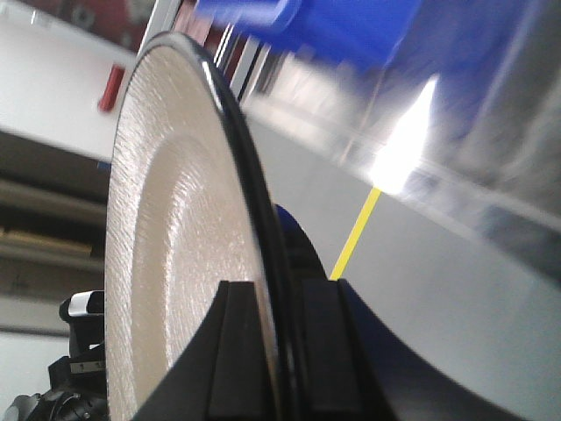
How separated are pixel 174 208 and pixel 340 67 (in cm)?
40.6

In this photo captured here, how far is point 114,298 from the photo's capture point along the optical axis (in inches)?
9.78

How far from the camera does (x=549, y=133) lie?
32.0cm

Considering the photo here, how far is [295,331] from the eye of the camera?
0.274 ft

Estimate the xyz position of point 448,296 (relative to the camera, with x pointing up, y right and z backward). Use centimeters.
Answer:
(-23.5, 39.2, -102.7)

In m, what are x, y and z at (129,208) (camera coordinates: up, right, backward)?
(-0.006, -0.084, -0.239)

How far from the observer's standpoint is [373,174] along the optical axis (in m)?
0.467

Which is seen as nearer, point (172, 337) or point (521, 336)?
point (172, 337)

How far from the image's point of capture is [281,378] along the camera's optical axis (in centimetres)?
7.8

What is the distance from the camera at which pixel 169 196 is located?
216mm

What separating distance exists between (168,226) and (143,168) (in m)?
0.033

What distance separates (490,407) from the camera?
6.2 cm

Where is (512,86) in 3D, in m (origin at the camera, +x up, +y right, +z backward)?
(0.090, 0.187, -0.355)

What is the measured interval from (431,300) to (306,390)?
1.043m

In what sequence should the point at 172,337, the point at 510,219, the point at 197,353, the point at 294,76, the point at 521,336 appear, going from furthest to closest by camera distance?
the point at 521,336, the point at 294,76, the point at 510,219, the point at 172,337, the point at 197,353

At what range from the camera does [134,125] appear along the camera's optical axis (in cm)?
22.0

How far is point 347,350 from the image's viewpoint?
0.080 metres

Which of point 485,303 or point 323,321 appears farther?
point 485,303

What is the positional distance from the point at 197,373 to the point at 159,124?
14.2cm

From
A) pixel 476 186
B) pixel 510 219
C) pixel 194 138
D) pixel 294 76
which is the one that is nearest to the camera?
pixel 194 138

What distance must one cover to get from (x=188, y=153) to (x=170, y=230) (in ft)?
0.177

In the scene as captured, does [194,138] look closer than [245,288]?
No

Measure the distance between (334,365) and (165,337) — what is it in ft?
0.537
